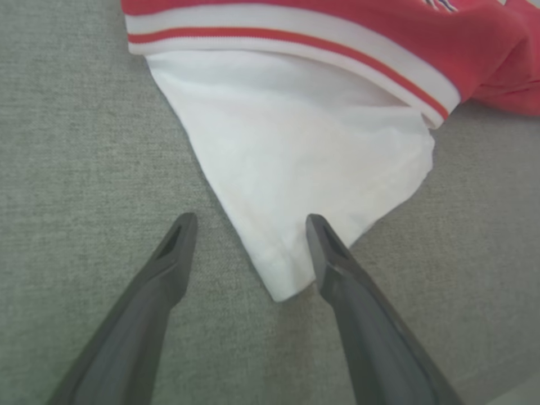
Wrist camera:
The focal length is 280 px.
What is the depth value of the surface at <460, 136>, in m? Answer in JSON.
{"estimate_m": 0.188}
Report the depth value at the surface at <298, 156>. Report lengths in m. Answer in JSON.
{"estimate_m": 0.122}
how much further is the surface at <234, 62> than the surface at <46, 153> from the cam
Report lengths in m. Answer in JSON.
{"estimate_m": 0.030}
